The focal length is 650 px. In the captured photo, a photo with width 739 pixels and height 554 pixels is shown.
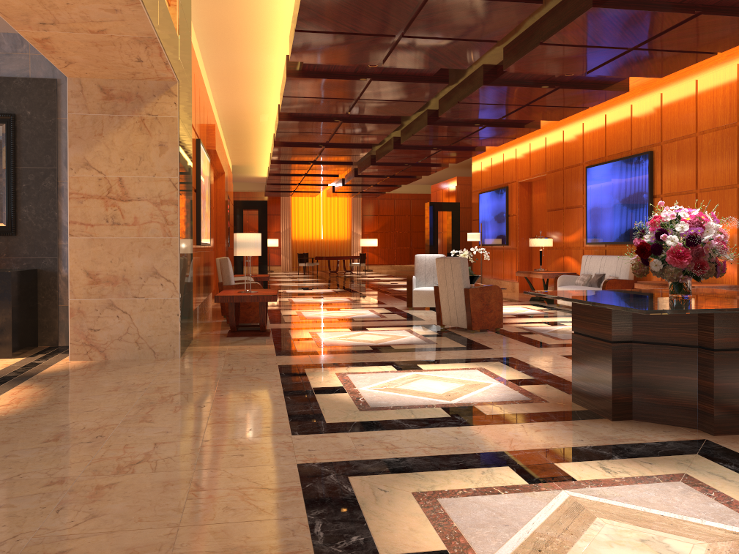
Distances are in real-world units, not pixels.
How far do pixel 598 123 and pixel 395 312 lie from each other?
505 centimetres

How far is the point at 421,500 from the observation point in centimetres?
282

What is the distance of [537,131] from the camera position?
1418 centimetres

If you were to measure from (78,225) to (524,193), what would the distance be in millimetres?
11289

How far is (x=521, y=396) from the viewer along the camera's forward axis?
187 inches

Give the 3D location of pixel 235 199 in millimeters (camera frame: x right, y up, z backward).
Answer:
(-6265, 3633, -30206)

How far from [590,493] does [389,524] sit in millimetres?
947

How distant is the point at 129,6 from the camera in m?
4.34

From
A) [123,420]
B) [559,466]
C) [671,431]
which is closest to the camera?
[559,466]

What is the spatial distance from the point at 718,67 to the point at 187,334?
302 inches

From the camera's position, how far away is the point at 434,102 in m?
13.6

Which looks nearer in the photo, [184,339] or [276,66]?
[184,339]

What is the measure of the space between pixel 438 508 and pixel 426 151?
41.2 feet

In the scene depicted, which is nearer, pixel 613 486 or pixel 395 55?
pixel 613 486

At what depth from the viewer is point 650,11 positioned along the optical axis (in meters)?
5.96

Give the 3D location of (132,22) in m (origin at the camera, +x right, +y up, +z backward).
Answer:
(-1.72, 1.86, -4.66)

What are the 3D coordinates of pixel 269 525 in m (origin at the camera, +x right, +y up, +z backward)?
(-0.39, -0.97, -2.58)

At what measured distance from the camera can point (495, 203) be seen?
16.6 metres

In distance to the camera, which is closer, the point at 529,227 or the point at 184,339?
the point at 184,339

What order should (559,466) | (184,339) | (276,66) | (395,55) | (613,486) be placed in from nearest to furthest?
1. (613,486)
2. (559,466)
3. (184,339)
4. (395,55)
5. (276,66)

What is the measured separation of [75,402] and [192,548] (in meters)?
2.66

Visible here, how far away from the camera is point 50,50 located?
5.33 m

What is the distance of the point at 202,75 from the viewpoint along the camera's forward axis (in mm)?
10496
